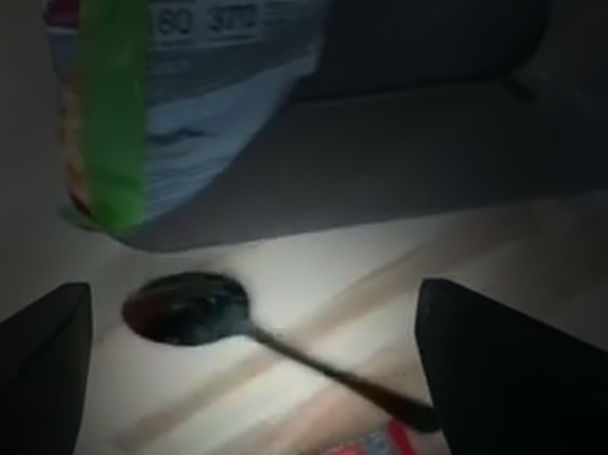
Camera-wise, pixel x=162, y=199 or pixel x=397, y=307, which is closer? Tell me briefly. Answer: Pixel x=162, y=199, I think.
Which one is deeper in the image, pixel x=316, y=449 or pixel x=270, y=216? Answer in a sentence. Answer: Pixel x=316, y=449 is the farther one.
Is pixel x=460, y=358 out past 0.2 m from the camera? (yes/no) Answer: No.
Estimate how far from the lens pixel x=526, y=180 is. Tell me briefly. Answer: Approximately 0.241 m.
